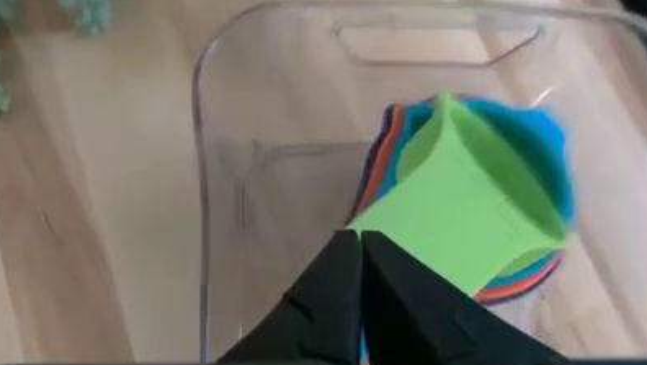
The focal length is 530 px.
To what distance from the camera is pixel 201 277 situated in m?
0.246

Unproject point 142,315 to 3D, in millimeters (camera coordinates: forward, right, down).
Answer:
(238, -81, 59)

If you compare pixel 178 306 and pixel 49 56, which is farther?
pixel 49 56

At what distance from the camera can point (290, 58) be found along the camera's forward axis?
281mm

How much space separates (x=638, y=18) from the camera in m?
0.313

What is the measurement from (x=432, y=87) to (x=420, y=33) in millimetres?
33

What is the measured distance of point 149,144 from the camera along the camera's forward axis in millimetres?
259

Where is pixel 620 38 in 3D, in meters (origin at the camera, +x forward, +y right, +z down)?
(0.310, 0.174, -0.084)

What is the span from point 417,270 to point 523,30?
0.261 metres

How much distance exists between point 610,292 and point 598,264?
0.014 metres

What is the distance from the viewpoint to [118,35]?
0.895ft

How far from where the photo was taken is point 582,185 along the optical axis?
0.282 m

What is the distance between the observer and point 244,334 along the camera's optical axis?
0.242m

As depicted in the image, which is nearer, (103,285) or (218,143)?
(103,285)

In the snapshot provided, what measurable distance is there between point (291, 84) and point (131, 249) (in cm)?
11.4

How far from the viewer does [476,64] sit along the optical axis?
0.294 metres

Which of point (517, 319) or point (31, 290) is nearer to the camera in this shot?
point (31, 290)
